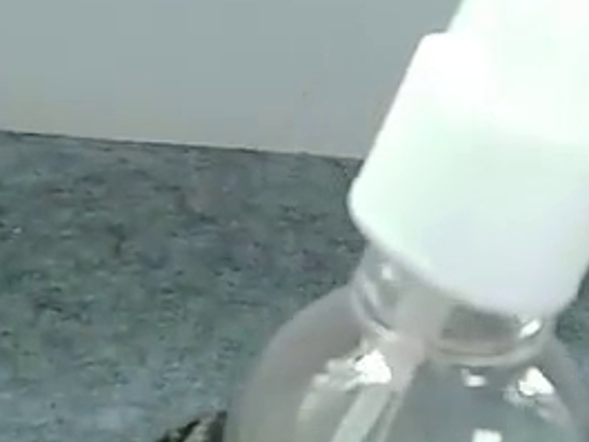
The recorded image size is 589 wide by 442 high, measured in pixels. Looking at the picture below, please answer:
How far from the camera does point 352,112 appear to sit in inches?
13.15

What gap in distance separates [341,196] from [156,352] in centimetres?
9.6

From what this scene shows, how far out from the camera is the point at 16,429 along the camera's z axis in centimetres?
21.4

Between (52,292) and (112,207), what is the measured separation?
42mm

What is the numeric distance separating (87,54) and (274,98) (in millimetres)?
60

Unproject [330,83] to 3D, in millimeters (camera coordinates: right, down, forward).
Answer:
(12, -45, 328)

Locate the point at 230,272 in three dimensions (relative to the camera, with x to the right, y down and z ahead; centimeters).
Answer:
(-1.7, 1.4, 27.1)

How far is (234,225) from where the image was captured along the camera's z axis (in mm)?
291

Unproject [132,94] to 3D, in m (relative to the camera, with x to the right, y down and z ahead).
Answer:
(-0.051, -0.040, 0.324)

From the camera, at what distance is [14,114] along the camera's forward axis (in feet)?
1.06

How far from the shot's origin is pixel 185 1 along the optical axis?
0.31m

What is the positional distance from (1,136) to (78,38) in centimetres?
3.8

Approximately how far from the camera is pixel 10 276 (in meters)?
0.26

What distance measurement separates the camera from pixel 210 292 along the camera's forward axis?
10.33 inches

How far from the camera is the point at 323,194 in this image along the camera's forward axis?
0.31 metres

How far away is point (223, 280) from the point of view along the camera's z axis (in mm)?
268
